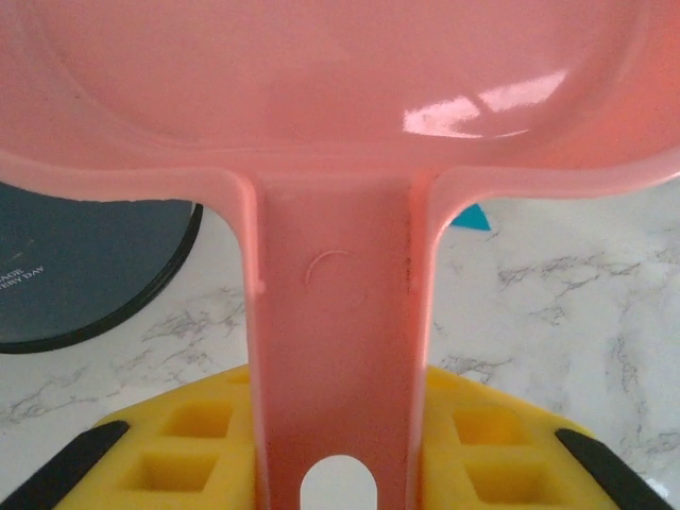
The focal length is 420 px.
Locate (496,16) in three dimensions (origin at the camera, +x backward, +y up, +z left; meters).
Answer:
(-0.083, 0.048, -0.032)

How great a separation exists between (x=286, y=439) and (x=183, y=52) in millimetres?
77

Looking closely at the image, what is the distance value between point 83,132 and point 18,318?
0.240 m

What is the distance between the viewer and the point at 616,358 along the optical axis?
314mm

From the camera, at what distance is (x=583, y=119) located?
0.081 m

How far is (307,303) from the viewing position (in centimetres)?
6.1

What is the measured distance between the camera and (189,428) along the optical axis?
71 millimetres

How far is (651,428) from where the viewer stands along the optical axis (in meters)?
0.293

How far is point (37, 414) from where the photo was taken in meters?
0.283

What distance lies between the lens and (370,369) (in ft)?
0.209

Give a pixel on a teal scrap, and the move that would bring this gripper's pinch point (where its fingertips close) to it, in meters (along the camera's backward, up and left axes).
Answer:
(471, 218), offset (-0.266, 0.060, -0.114)

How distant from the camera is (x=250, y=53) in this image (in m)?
0.085

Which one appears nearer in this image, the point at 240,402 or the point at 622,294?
the point at 240,402

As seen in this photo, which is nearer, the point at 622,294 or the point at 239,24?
the point at 239,24

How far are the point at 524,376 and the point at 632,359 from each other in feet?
0.288

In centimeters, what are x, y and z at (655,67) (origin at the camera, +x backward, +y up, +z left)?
(-7.4, 3.3, -5.7)

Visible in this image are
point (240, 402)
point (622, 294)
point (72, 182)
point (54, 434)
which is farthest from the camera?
point (622, 294)

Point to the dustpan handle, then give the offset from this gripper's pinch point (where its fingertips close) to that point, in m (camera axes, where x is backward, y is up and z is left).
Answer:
(335,351), offset (0.032, 0.015, 0.001)
